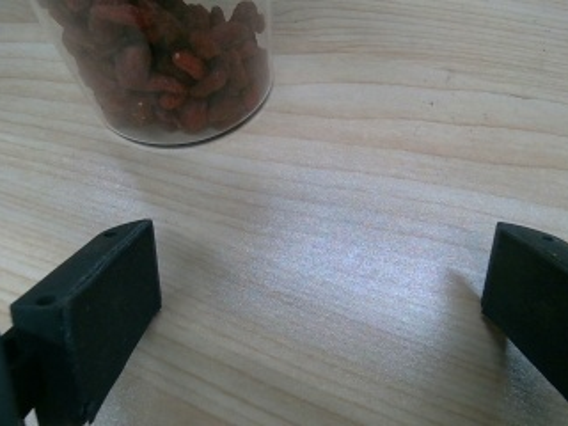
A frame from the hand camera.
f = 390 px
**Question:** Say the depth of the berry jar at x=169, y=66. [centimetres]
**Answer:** 10.0 cm, roughly.

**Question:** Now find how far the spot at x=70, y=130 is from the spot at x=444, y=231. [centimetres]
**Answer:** About 12.2 cm.

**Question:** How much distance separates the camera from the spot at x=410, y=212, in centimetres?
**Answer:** I'd estimate 11.2 cm.

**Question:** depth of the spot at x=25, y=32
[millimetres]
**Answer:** I'd estimate 151 mm.

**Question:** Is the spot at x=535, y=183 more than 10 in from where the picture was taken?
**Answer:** No

